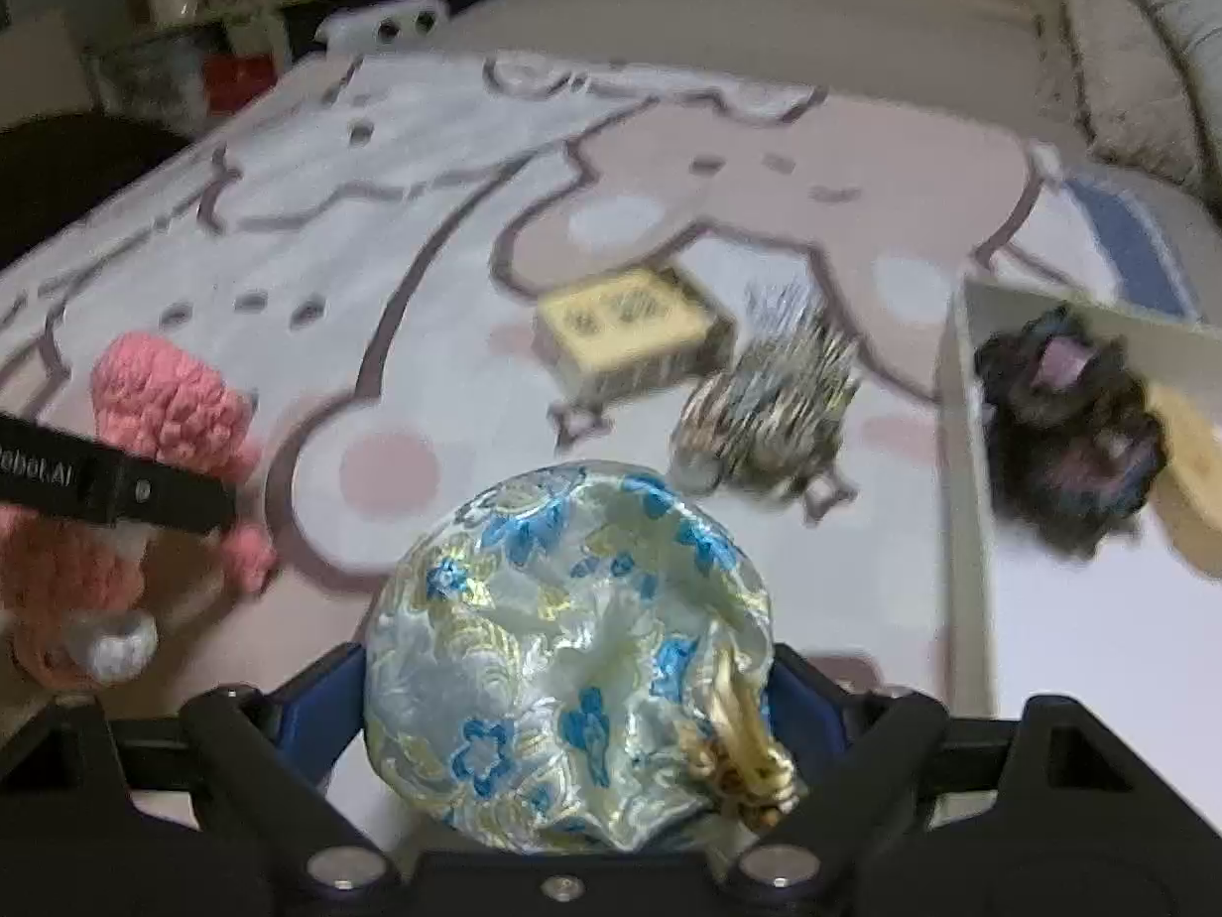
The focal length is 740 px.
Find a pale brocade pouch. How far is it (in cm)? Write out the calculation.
Location: (554, 628)
Edges: (365, 698), (771, 630)
Apparent size = sqrt((771 - 365)^2 + (698 - 630)^2) = 412 px
Physical size ≈ 7.2 cm
Distance = focal length * physical size / apparent size = 740 * 7.2 / 412 = 12.9 cm
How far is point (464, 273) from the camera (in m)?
0.375
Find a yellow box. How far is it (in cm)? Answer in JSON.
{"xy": [634, 330], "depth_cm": 30.3}
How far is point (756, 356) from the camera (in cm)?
28.1
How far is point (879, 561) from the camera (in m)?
0.243
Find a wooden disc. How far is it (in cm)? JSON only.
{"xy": [1199, 479], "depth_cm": 21.3}
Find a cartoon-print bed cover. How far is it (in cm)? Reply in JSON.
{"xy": [406, 231], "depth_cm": 41.3}
